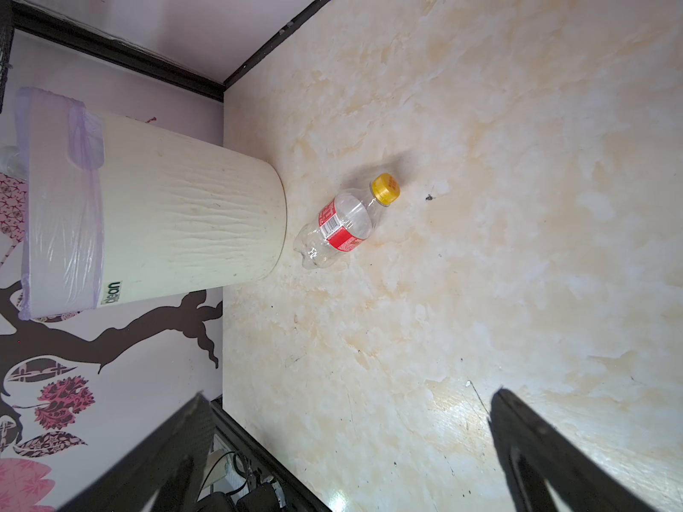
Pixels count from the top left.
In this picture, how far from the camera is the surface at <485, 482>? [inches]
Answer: 10.9 in
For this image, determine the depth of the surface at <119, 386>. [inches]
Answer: 24.6 in
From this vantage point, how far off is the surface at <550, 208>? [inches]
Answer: 9.1 in
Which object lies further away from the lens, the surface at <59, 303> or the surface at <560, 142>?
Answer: The surface at <59, 303>
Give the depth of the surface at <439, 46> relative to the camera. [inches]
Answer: 11.6 in
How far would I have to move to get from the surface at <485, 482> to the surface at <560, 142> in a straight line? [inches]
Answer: 11.6 in
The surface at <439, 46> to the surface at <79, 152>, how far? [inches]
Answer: 15.7 in
